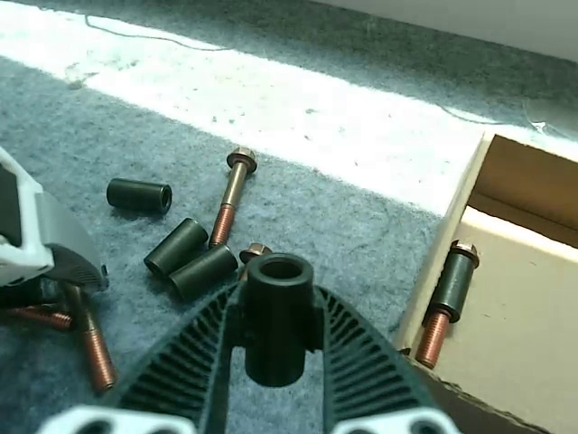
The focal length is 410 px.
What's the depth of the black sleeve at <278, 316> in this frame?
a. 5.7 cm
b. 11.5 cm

b

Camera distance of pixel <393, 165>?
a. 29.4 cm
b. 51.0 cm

a

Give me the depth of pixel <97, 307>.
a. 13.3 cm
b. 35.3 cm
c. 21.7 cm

c

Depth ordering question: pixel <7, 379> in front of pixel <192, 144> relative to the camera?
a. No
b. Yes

b

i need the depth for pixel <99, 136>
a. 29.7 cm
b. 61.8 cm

a

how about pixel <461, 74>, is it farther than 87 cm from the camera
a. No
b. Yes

a

